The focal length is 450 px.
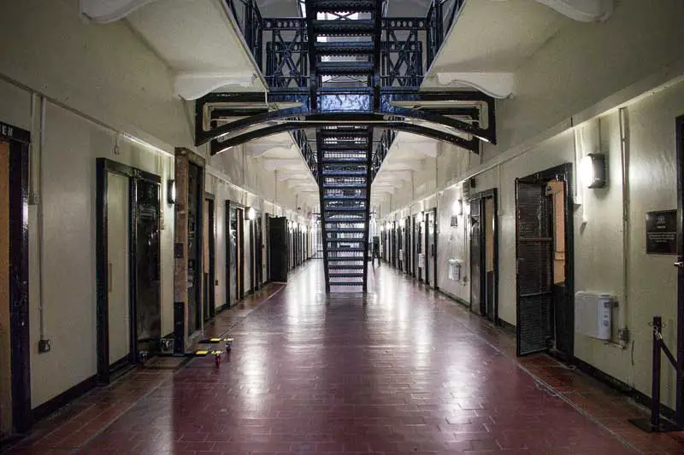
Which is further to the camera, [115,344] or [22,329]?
[115,344]

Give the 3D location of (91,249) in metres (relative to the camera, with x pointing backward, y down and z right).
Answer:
(-4.12, 0.20, -2.27)

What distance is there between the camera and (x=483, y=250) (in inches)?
303

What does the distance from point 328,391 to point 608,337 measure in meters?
2.51

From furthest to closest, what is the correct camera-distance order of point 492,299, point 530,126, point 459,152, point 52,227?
point 459,152 → point 492,299 → point 530,126 → point 52,227

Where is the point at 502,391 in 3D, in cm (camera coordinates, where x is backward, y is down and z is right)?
(-404, 146, 143)

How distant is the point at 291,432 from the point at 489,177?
17.8 ft

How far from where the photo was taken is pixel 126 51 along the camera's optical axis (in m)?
4.73

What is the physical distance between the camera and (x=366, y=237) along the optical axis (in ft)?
34.1

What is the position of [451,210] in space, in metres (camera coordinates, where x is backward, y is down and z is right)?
(-9.72, -0.37, 2.35)

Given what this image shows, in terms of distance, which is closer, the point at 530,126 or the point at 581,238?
the point at 581,238

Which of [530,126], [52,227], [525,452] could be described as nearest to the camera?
[525,452]

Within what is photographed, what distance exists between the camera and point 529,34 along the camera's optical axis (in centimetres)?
497

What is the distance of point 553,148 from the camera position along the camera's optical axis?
5121 mm

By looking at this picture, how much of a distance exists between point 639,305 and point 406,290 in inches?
315

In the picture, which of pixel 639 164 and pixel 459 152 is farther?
pixel 459 152

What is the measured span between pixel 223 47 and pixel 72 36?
160cm

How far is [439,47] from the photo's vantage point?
537 centimetres

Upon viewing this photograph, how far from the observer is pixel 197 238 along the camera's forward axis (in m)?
5.55

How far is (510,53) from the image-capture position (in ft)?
18.0

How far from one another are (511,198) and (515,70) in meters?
1.73

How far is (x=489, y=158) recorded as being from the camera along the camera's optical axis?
723 cm

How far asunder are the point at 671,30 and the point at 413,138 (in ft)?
21.5
